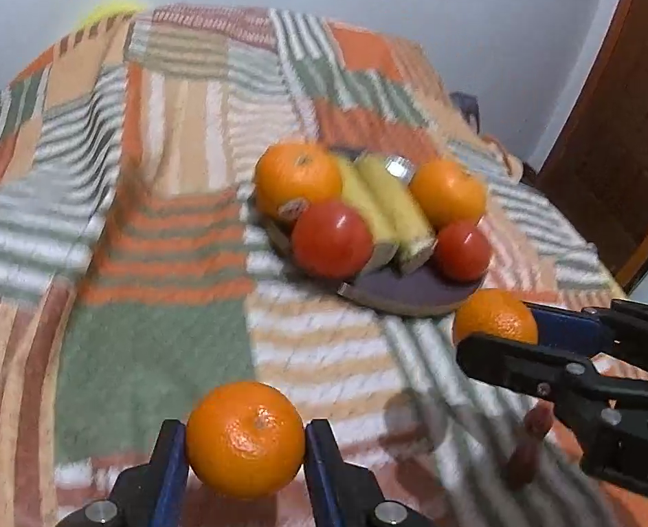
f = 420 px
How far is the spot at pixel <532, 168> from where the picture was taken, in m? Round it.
About 2.22 m

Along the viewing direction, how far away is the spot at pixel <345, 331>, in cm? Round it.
About 26 cm

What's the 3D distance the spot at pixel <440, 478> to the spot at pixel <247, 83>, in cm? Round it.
About 45 cm

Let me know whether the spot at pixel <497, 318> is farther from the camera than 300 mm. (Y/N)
N

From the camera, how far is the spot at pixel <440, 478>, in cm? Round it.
About 20 cm

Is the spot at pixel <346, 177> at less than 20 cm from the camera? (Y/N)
N

